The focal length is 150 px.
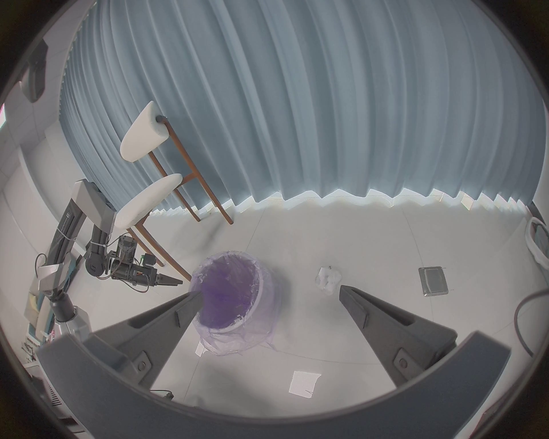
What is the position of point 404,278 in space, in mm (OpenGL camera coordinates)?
(483, -217, -411)

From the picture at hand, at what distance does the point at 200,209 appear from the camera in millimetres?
1161

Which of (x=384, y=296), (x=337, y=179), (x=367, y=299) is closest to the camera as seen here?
(x=367, y=299)

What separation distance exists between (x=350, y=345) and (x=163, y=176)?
4.026 ft

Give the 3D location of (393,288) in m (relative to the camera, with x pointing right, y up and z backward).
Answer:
(0.426, -0.246, -0.405)

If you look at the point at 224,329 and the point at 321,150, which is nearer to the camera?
the point at 224,329

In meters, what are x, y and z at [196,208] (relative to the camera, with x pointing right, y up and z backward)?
(-0.661, 0.096, -1.164)

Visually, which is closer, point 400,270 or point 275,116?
point 400,270

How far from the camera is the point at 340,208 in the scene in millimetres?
762

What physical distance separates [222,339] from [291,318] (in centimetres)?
25.6

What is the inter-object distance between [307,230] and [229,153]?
626mm

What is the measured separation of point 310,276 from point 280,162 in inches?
21.91

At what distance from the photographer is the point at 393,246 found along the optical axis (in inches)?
20.21

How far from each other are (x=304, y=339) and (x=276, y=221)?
23.10 inches

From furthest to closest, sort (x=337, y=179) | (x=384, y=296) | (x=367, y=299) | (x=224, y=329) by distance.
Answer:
(x=337, y=179)
(x=384, y=296)
(x=224, y=329)
(x=367, y=299)

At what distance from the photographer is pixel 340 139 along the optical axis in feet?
1.991

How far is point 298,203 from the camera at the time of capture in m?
0.894

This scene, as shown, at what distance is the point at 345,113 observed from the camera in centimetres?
49.4

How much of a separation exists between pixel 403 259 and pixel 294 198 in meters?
0.678

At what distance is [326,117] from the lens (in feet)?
1.737

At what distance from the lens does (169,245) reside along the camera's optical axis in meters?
0.955

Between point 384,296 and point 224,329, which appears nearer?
point 224,329

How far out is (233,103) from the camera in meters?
0.573
